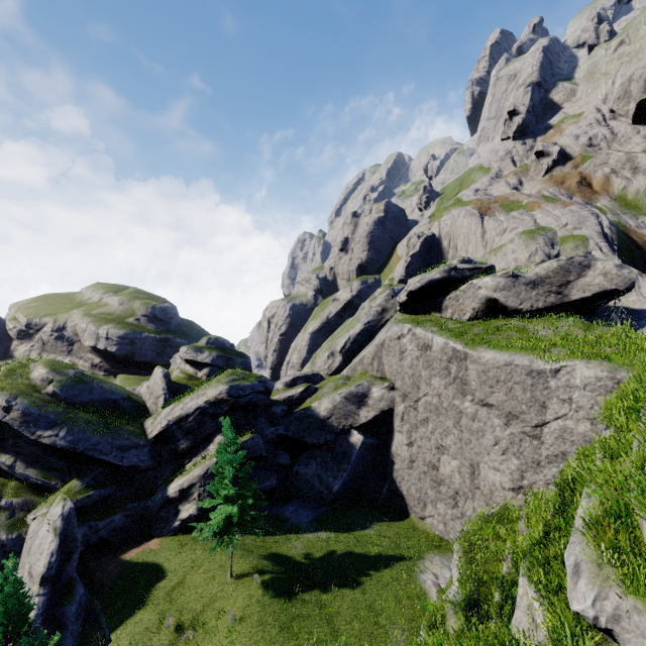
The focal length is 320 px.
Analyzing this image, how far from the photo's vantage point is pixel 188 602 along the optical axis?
20.9 metres

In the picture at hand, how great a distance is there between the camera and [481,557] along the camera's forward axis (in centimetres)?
1672

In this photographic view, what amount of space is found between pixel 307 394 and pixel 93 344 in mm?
37111

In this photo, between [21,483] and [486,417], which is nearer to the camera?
[486,417]

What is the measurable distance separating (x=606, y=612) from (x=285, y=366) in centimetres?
6129

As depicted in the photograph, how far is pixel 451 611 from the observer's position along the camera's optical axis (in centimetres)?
1518

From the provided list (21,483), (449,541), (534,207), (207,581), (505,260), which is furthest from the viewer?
(534,207)

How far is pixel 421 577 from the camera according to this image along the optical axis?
22031 mm

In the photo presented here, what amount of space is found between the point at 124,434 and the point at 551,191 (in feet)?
228

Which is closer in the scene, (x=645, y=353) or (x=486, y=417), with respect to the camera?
(x=645, y=353)

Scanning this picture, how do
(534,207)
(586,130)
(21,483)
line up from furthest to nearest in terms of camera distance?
1. (586,130)
2. (534,207)
3. (21,483)

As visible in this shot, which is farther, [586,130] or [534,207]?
[586,130]

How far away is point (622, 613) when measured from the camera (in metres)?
6.09

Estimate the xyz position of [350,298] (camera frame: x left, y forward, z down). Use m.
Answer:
(-5.66, 65.81, -5.04)

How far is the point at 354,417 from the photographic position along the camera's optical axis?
108ft

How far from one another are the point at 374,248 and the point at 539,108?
54.6 m

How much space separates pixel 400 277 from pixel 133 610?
161ft

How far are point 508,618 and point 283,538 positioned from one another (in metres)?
18.3

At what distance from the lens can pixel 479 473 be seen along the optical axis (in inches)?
902

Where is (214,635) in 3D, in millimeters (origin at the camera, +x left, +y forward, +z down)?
(6115, 18203, 17606)

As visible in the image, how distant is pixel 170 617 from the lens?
20078mm

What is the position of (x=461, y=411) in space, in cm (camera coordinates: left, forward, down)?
(-1046, 2434, 666)

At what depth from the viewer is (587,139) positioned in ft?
202
